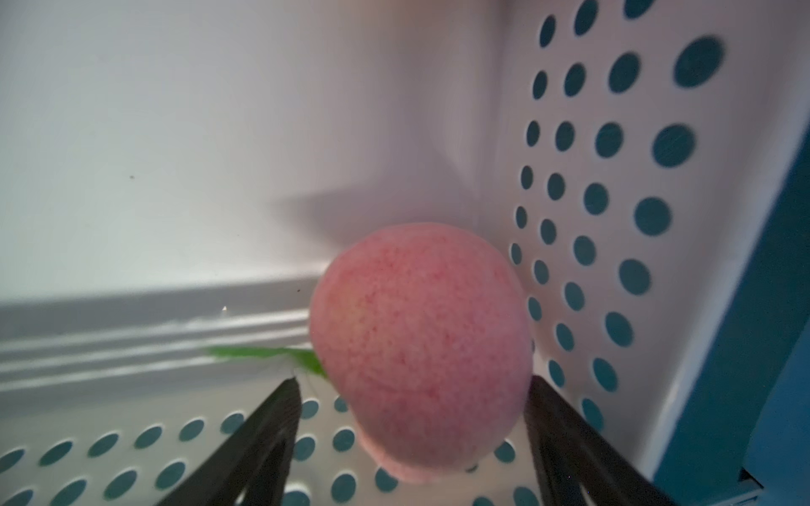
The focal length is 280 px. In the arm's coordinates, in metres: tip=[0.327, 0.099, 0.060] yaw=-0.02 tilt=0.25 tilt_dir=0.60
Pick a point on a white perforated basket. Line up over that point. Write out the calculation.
White perforated basket: pixel (217, 138)
Spot straight below the gripper: (387, 319)
Offset right in the picture ≈ -0.060 m
Offset up in the picture ≈ 0.078 m
Picture right, in the arm's axes = (cos(yaw), sin(yaw)) = (cos(-0.02), sin(-0.02)) = (1.000, -0.020)
Picture up, in the arm's axes = (-sin(yaw), cos(yaw)) = (0.020, 1.000)
Move = offset right × picture right + offset up × picture up = -0.060 × (1.000, -0.020) + 0.078 × (0.020, 1.000) = (-0.058, 0.079) m
Goal = tip + move = (0.327, 0.099) + (-0.058, 0.079) = (0.269, 0.178) m
Length of the move = √((-0.058)² + 0.079²) = 0.098 m
Lined up already (within 0.02 m)? 0.098 ≥ 0.02, so no
